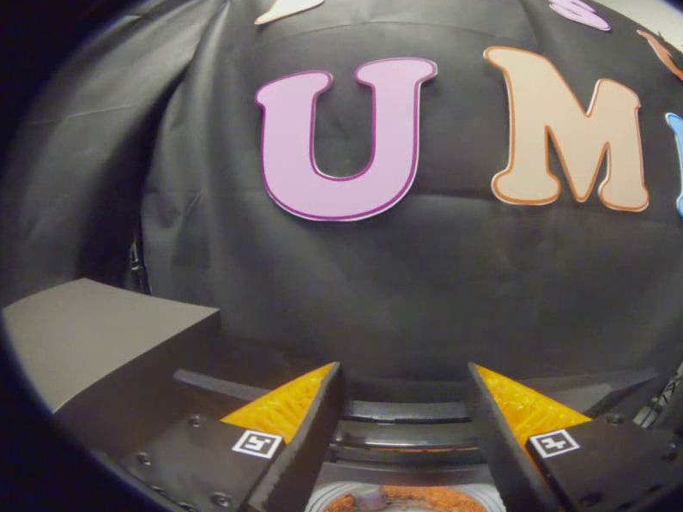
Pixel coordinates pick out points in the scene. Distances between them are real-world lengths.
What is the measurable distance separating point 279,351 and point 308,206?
32.1 centimetres

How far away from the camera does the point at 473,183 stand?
0.346m

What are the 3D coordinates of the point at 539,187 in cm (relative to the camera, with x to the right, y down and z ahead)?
(27.0, -11.6, 31.2)

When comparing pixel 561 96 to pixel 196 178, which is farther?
pixel 196 178

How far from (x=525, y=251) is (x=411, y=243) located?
0.171 m

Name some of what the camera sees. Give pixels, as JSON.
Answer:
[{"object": "raised lid", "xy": [406, 412]}, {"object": "washing machine", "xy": [406, 503]}]

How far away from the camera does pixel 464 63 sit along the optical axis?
0.303 meters

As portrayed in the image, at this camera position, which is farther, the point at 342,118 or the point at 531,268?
the point at 342,118

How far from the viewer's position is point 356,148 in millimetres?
394

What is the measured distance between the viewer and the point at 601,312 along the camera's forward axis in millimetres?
317

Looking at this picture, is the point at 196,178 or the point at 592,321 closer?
the point at 592,321

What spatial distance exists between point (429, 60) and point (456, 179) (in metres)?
0.234

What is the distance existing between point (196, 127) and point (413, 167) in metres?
0.444

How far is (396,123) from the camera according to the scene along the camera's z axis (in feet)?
1.175

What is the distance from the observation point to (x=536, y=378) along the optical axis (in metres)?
0.378

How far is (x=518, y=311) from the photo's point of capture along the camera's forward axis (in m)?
0.364

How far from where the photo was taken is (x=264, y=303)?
504 mm

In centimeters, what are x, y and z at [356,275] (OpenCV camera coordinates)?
(2.2, 3.5, 43.2)
